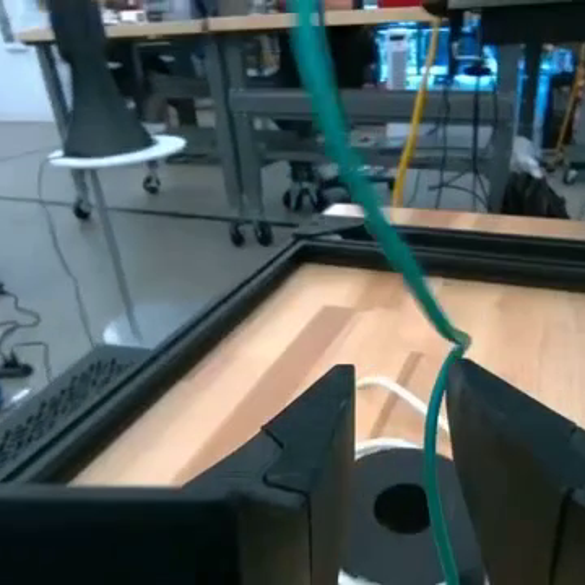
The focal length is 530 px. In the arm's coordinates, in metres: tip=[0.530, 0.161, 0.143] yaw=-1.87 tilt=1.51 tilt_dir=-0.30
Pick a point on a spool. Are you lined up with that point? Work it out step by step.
Spool: pixel (389, 543)
Going straight down, the gripper lands: below the picture
Offset right in the picture ≈ -0.003 m
Offset up in the picture ≈ 0.054 m
Picture right, in the arm's axes = (cos(yaw), sin(yaw)) = (cos(-1.87), sin(-1.87)) = (-0.295, -0.956)
Picture up, in the arm's axes = (-sin(yaw), cos(yaw)) = (0.956, -0.295)
Move = offset right × picture right + offset up × picture up = -0.003 × (-0.295, -0.956) + 0.054 × (0.956, -0.295) = (0.053, -0.013) m
New position = tip + move = (0.530, 0.161) + (0.053, -0.013) = (0.583, 0.148) m
Distance to move = √(0.053² + (-0.013)²) = 0.055 m
Lined up (within 0.02 m)? 0.055 ≥ 0.02, so no
